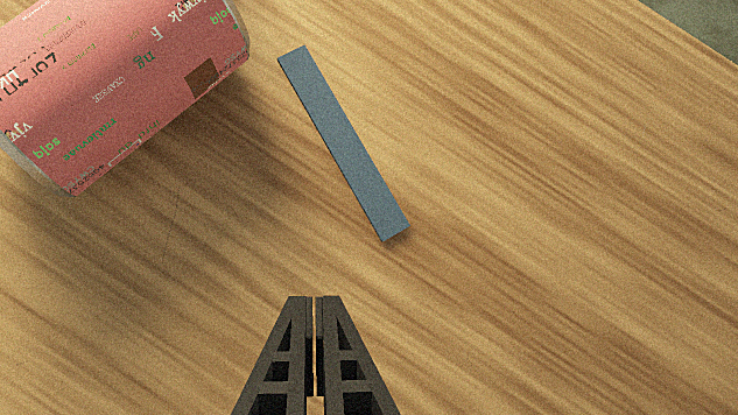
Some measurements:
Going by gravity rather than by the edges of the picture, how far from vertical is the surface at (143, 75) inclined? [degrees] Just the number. 47
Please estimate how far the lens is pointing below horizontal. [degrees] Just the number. 76
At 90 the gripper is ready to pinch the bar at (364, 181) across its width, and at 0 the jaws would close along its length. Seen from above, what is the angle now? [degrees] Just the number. 61
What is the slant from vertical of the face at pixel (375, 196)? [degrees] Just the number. 90
